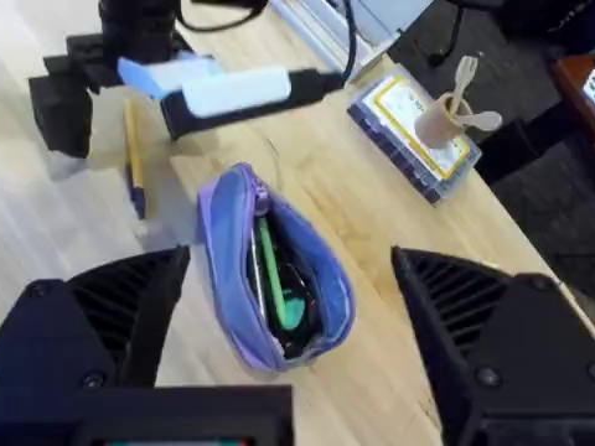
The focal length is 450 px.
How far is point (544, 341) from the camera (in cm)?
11.3
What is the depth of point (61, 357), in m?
0.114
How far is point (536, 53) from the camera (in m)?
2.962
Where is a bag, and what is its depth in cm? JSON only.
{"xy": [238, 198], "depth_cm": 43.3}
